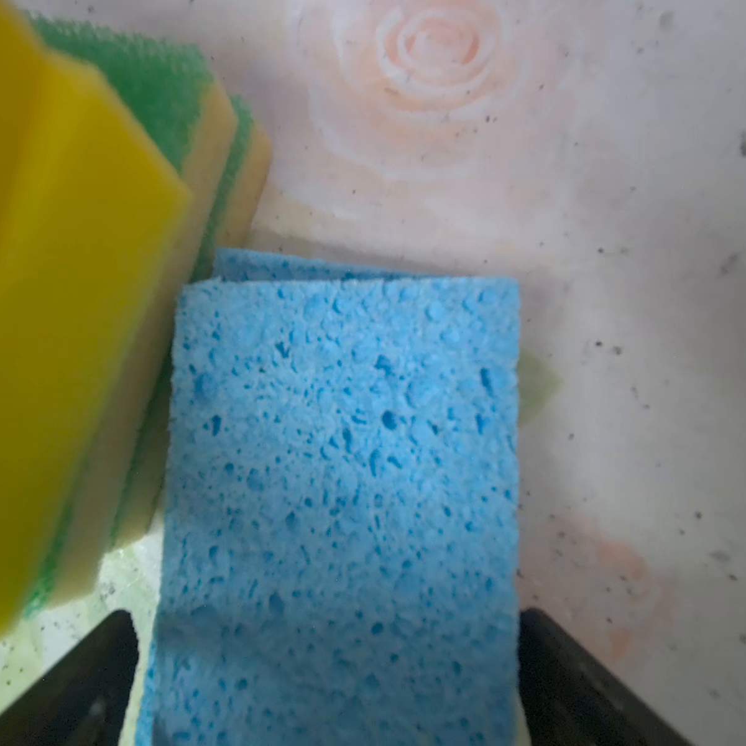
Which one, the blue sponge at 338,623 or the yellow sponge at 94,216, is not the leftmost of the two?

the blue sponge

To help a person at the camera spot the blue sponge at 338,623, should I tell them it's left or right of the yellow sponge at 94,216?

right

